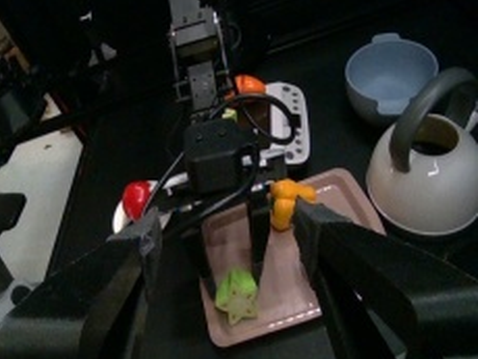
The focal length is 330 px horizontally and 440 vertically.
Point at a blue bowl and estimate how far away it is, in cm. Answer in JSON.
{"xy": [391, 71], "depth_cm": 55.9}
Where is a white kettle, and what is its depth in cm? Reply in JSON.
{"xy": [429, 154], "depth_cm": 40.7}
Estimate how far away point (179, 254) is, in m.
0.483
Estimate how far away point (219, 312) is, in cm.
40.0
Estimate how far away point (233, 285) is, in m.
0.383
